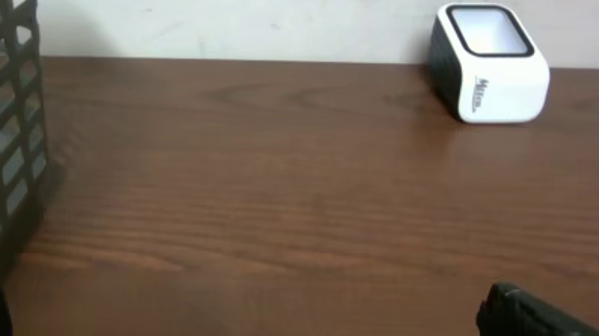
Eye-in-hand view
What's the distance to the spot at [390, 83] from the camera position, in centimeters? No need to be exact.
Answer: Looks like 57 cm.
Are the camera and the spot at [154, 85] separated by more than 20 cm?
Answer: yes
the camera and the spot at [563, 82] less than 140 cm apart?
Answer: yes
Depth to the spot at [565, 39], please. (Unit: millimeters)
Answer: 640 mm.
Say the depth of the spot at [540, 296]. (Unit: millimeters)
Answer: Looks like 331 mm.
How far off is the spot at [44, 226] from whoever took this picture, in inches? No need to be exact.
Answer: 13 in, roughly.
